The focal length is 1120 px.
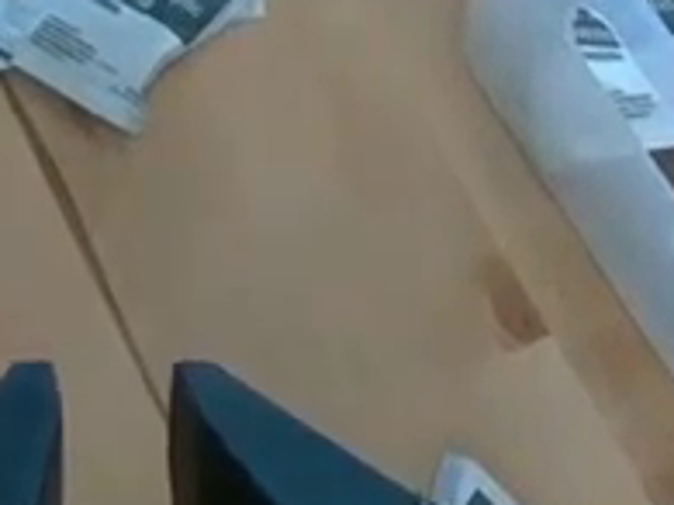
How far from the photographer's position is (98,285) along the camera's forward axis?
0.26 meters

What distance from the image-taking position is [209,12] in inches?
10.79

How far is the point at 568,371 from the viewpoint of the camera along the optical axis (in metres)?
0.27

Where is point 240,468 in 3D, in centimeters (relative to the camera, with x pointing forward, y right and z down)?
(8.5, -0.7, 1.6)

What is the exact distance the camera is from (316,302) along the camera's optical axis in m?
0.27

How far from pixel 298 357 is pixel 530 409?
0.168ft

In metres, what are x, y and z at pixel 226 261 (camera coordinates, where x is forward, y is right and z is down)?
(0.266, -0.026, 0.002)

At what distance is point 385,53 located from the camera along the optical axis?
28.5cm

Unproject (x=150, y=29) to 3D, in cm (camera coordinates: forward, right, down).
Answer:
(27.0, -4.4, -5.4)

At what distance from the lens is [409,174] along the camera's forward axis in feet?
0.91

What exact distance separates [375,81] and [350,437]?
85mm

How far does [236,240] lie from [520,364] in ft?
0.22

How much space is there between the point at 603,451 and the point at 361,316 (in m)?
0.06

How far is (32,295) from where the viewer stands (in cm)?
25.6

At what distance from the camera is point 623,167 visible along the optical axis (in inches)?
9.73

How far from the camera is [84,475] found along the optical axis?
248 millimetres
